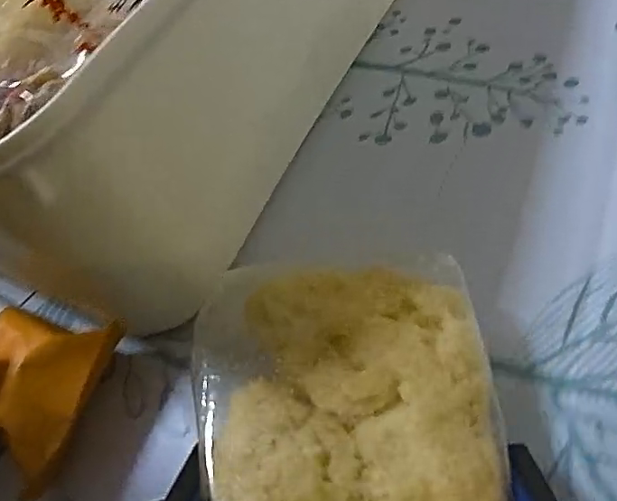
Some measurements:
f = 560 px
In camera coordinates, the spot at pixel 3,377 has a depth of 13.7 centimetres.
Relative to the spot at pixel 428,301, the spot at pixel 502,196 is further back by 4.3 centimetres.
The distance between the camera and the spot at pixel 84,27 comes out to 20.1 centimetres.
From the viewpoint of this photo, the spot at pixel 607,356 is 12.8 centimetres away.
